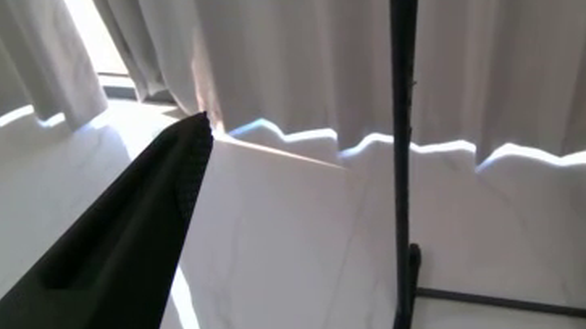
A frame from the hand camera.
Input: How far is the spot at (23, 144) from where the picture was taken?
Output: 182.6 centimetres.
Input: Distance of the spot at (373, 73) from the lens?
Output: 149.8 centimetres.
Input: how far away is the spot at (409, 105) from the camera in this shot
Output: 69.4 centimetres.
